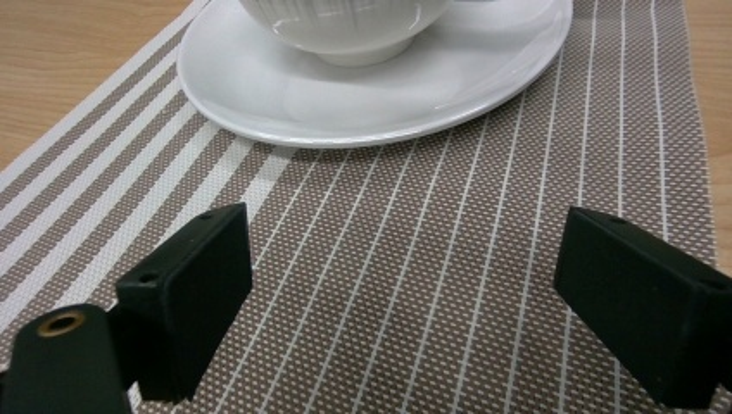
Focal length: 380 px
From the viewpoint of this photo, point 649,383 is 68 millimeters away.
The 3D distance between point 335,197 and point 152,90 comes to 145 millimeters.
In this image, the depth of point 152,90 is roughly 216 millimeters.
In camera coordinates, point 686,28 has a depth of 177 millimeters.
